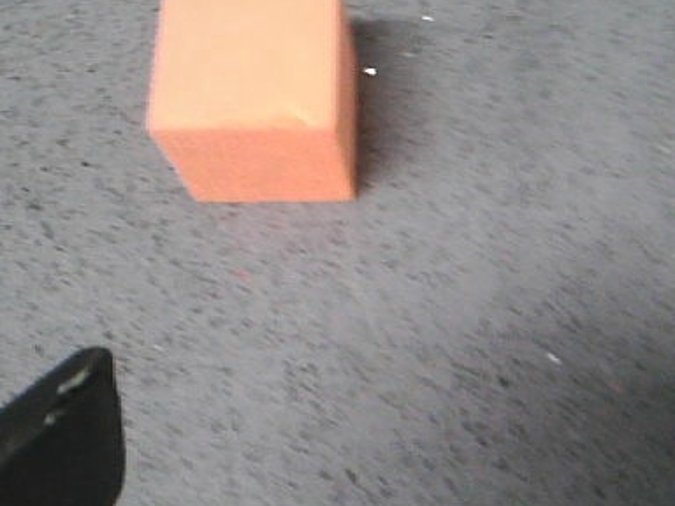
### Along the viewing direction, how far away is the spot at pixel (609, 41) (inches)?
13.3 in

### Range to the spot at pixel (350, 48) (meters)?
0.327 m

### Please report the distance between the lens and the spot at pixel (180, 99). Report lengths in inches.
11.2 in

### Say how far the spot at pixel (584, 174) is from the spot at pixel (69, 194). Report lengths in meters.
0.197 m

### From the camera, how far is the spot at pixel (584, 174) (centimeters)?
32.1 cm

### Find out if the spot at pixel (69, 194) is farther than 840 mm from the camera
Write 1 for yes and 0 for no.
0

